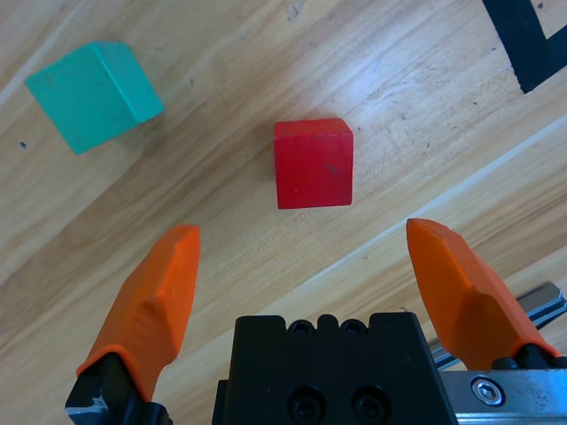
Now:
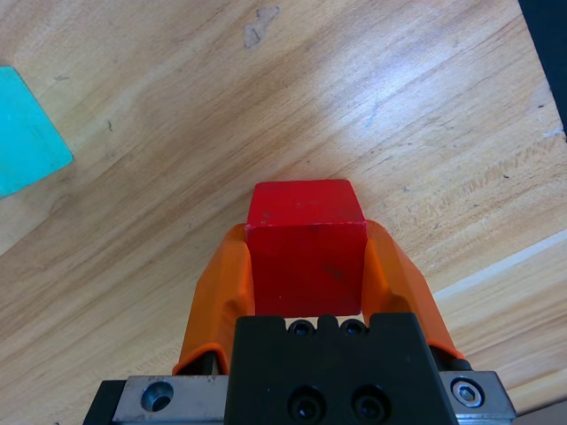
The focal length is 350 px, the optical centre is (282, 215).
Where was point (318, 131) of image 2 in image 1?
[339, 77]
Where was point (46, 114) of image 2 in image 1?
[146, 76]
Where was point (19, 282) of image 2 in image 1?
[116, 213]
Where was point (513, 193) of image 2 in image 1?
[481, 116]
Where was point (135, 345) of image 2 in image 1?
[202, 263]
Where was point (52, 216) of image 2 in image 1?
[145, 156]
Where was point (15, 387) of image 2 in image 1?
[106, 308]
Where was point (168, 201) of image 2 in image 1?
[232, 138]
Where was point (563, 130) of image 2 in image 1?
[512, 66]
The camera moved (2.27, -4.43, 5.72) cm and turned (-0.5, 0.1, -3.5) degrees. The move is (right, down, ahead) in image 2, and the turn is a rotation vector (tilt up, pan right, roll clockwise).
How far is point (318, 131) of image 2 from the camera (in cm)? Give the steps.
Same point in image 1: (339, 77)
Lens distortion: small
With the camera's turn undone = (339, 77) rotated by (0.5, -0.1, 3.5) degrees = (347, 77)
Parallax in y = 77 - 131 = -54 px
Pixels from centre = 77 - 215 = -138 px
Depth = (focal length × move down - pixels from centre × move ahead) / parallax = (350 × (-4.43) - (-138) × 5.72) / (-54) = (-1550.5 - (-789.36)) / (-54) = -761.14 / (-54) = 14.1 cm
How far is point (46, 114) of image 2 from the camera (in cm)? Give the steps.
Same point in image 1: (146, 76)
Lens distortion: small
With the camera's turn undone = (146, 76) rotated by (0.5, -0.1, 3.5) degrees = (154, 64)
Parallax in x = 154 - 46 = 108 px
Pixels from centre = 154 - 282 = -128 px
Depth = (focal length × move right - pixels from centre × move ahead) / parallax = (350 × 2.27 - (-128) × 5.72) / 108 = (794.5 - (-732.16)) / 108 = 1526.66 / 108 = 14.1 cm
